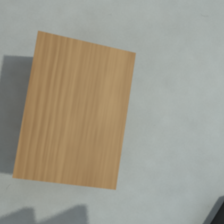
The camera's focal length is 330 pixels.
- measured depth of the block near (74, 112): 143 mm
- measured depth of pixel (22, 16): 189 mm
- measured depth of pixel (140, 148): 201 mm
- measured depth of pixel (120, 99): 148 mm
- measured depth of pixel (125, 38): 203 mm
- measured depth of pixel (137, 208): 198 mm
